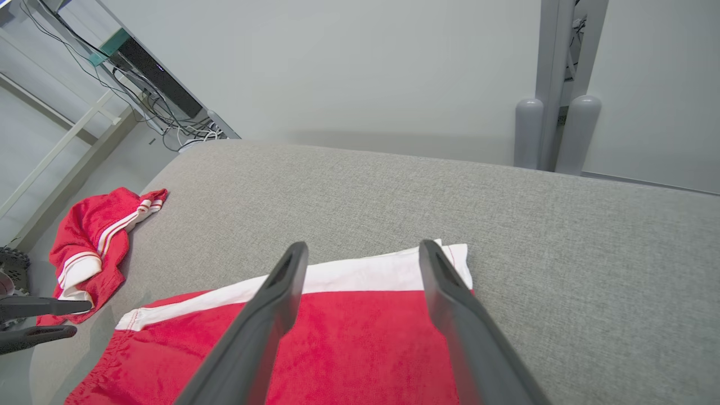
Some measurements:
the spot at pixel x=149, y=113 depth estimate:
53.8 in
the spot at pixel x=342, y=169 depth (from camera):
13.6 in
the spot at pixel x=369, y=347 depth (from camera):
7.3 in
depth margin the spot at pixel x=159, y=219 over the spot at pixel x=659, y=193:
9.1 in
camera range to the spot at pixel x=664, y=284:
6.6 in
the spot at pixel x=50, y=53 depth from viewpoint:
55.6 in
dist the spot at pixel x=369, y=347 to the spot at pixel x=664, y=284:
7.7 in
